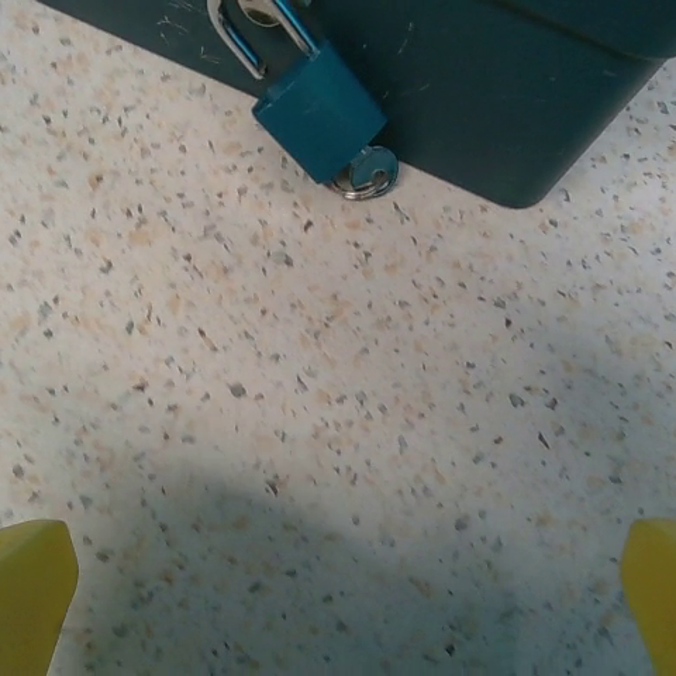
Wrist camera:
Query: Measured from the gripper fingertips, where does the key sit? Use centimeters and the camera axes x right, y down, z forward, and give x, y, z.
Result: 0.6, -8.0, 5.4
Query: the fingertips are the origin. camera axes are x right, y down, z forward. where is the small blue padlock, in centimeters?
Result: -0.6, -8.7, 3.6
